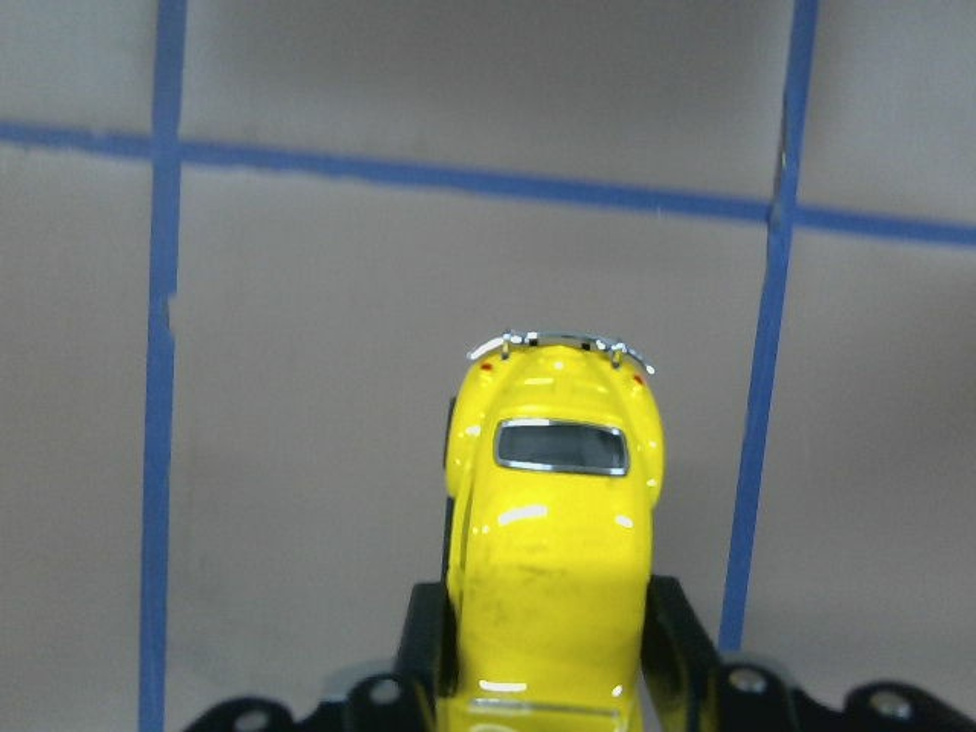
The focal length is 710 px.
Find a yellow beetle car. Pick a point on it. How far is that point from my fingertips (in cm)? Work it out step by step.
Where the fingertips would meet: pixel (543, 621), depth ≈ 16.0 cm
Yellow beetle car: pixel (554, 456), depth ≈ 14.5 cm
Ahead = object depth - fingertip depth = 14.5 - 16.0 = -1.5 cm
Right of the fingertips ≈ 0.1 cm
Down from the fingertips ≈ -3.9 cm
Straight-line distance = sqrt(ahead^2 + right^2 + down^2) = sqrt((-1.5)^2 + 0.1^2 + (-3.9)^2) = 4.2 cm
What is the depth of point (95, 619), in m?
0.28
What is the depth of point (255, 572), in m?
0.28
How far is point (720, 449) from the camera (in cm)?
29.7
